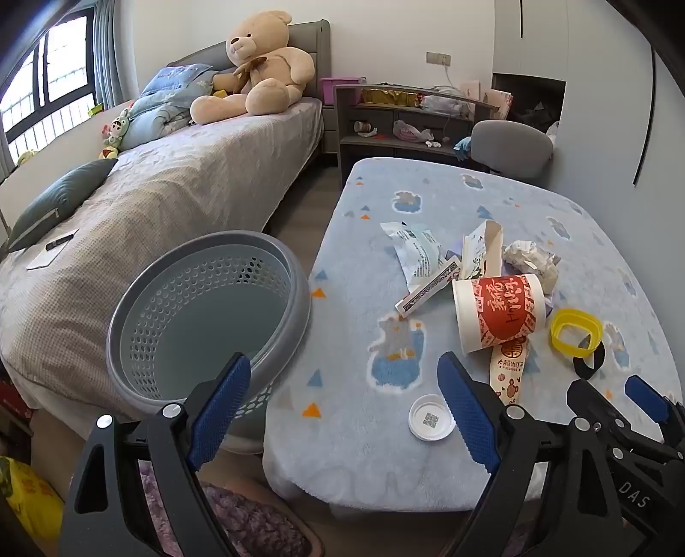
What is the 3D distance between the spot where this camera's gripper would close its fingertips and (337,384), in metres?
0.102

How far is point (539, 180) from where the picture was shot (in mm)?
828

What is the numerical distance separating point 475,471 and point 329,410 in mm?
137

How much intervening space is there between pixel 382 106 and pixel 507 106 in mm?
790

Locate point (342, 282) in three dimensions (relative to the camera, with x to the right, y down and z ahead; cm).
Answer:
(-0.2, -1.2, 30.6)

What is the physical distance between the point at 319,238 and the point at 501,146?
84.2cm

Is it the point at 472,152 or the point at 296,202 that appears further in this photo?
the point at 296,202

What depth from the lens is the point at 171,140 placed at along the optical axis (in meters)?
0.849

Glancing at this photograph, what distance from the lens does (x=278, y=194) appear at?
1.054 metres

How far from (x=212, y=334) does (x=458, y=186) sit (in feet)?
1.888

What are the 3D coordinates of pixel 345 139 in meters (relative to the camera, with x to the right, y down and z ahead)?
(0.006, -0.817, 1.234)

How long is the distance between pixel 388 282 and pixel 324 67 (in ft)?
6.106

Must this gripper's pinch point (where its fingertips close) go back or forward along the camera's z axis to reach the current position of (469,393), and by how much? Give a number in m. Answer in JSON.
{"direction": "back", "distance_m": 0.049}

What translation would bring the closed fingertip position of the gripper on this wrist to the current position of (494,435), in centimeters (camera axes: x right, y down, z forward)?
(4.5, 0.8, -6.9)

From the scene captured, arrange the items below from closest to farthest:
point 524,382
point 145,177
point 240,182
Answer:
point 524,382 < point 145,177 < point 240,182

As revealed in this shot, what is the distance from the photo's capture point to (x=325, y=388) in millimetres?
219

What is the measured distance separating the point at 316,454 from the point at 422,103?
1.844 m

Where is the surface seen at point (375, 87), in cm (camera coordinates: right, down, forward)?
(15.2, -100.3, 99.3)

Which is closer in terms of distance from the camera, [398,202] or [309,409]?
[309,409]

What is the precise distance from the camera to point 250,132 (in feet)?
2.512

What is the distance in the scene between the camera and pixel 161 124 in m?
1.028

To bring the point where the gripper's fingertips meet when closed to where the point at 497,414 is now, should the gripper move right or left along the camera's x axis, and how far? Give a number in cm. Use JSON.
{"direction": "right", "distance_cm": 5.0}

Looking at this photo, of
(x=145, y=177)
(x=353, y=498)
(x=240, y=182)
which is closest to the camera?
(x=353, y=498)

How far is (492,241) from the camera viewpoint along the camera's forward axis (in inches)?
9.70

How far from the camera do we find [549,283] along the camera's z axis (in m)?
0.232

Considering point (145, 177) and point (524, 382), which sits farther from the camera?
point (145, 177)

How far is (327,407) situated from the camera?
0.678 feet
